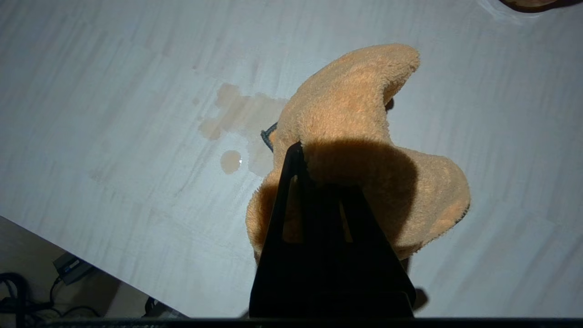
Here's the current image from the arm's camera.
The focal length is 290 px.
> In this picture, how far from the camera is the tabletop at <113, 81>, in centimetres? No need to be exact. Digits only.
28
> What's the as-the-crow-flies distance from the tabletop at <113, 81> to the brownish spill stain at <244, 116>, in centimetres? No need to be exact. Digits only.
13
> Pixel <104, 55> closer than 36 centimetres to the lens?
Yes
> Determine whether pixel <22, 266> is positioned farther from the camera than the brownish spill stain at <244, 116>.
Yes
